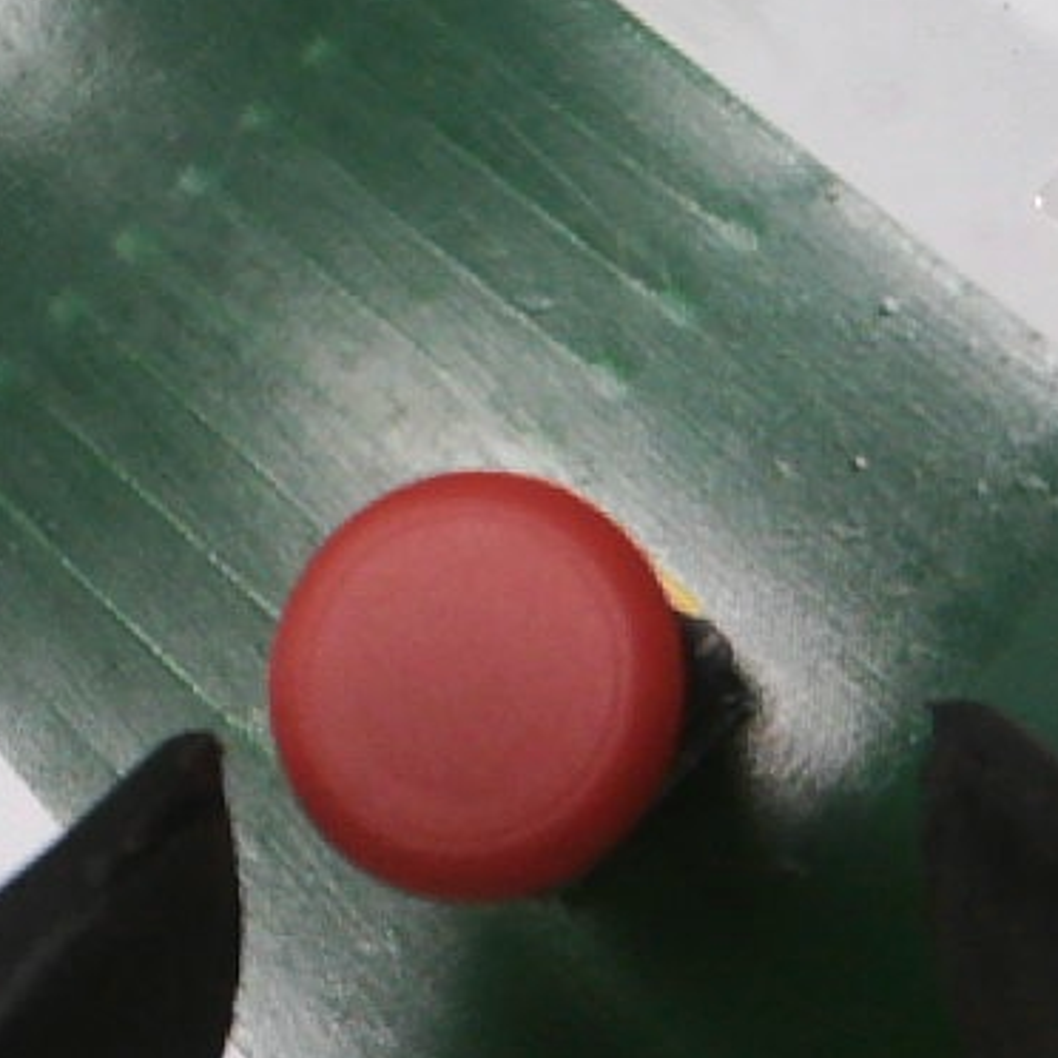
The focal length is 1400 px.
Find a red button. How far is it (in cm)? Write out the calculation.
Position in the image: (479, 661)
Endpoints: (477, 473), (477, 897)
Apparent span = 897 - 473 = 424 px
Actual span ≈ 4.0 cm
Distance = focal length × actual span / apparent span = 1400 × 4.0 / 424 = 13.2 cm
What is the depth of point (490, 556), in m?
0.13
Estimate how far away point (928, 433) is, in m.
0.20
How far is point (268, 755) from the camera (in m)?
0.20
